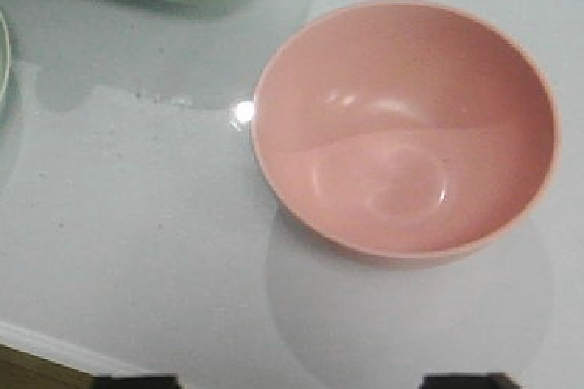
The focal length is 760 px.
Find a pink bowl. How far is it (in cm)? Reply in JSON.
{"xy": [404, 131], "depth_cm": 38.8}
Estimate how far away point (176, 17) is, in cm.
43.4
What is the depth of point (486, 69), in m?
0.381
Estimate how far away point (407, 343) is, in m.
0.352
